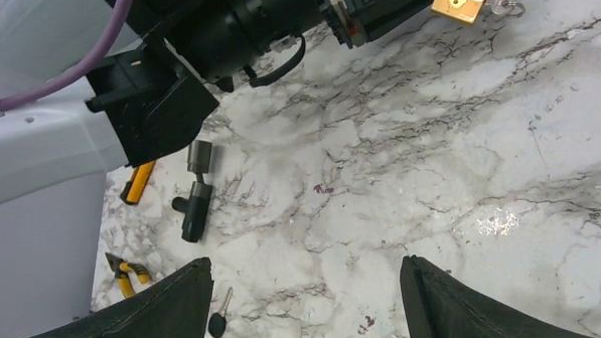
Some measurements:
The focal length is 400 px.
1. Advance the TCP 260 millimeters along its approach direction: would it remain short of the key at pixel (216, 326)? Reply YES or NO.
NO
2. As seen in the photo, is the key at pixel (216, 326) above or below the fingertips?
below
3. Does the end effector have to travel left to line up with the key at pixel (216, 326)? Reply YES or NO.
YES
